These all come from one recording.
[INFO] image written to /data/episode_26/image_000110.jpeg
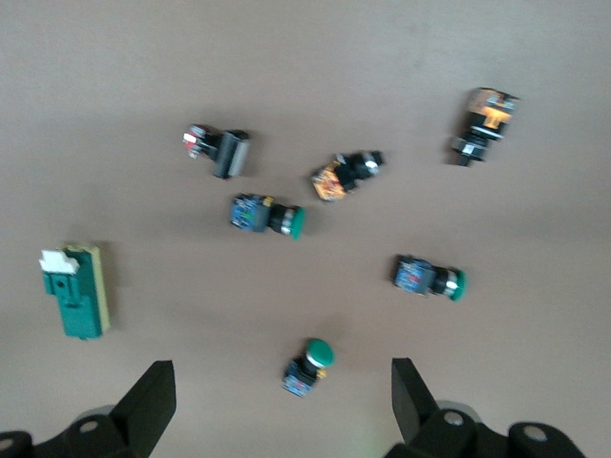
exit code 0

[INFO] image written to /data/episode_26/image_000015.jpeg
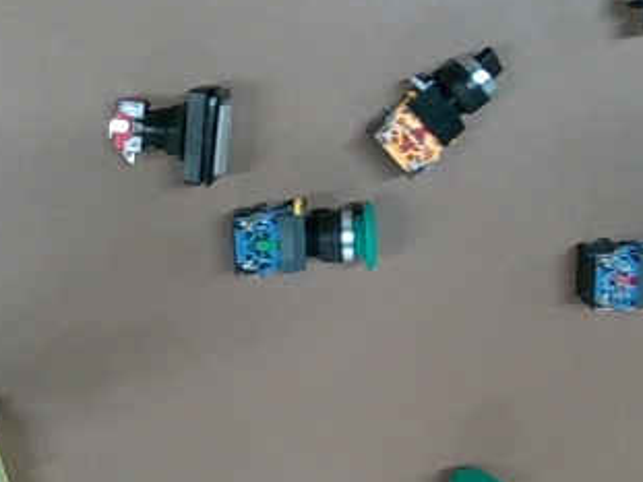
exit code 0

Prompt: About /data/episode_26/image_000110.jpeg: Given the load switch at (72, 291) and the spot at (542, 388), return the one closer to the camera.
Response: The load switch at (72, 291)

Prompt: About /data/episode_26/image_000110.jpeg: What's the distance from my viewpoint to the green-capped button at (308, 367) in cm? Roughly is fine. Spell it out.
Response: Forty-eight centimetres

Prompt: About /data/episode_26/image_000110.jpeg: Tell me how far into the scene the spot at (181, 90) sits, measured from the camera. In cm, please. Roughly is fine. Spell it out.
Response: Thirty-eight centimetres

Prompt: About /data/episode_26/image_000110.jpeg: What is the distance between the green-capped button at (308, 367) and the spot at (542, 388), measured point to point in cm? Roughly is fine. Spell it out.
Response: Thirty-two centimetres

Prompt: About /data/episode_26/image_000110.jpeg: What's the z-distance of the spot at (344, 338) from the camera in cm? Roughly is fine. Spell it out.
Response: Forty-nine centimetres

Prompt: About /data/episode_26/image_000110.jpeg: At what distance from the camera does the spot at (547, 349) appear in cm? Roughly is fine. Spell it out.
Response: Forty-eight centimetres

